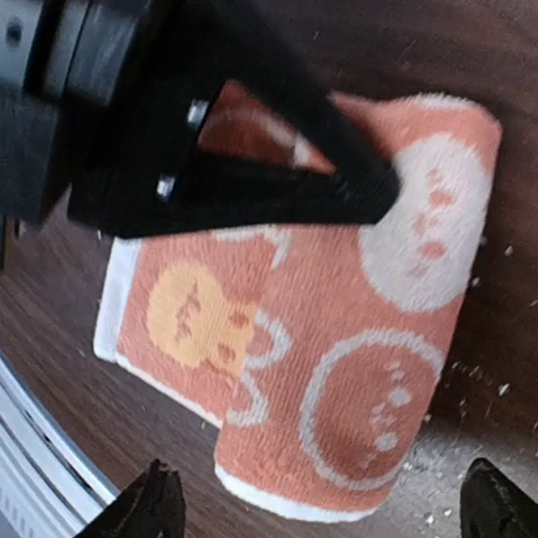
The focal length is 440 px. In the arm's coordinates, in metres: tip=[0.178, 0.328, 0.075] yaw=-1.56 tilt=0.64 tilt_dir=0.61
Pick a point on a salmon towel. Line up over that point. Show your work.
Salmon towel: pixel (303, 337)
Where the gripper would land: (357, 450)
Gap right in the picture ≈ -0.017 m
Gap up in the picture ≈ 0.033 m
Picture right, in the arm's axes = (cos(yaw), sin(yaw)) = (cos(-1.56), sin(-1.56)) = (0.011, -1.000)
Picture up, in the arm's axes = (-sin(yaw), cos(yaw)) = (1.000, 0.011)
Move = gap right · picture right + gap up · picture up = -0.017 · (0.011, -1.000) + 0.033 · (1.000, 0.011) = (0.033, 0.017) m
Goal = tip + move = (0.178, 0.328) + (0.033, 0.017) = (0.211, 0.345) m
Length of the move = √(0.033² + 0.017²) = 0.037 m
Already lined up (within 0.02 m)? 0.037 ≥ 0.02, so no
